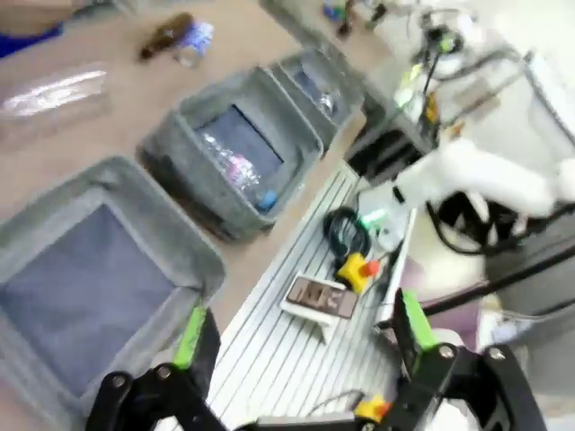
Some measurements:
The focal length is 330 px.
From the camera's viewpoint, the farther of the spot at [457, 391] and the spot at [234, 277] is the spot at [234, 277].
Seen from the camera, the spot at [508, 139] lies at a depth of 254 centimetres.
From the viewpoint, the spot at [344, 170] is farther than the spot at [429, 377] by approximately 99 centimetres.
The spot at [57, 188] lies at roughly 30 centimetres from the camera.
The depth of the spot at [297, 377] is 63 centimetres.
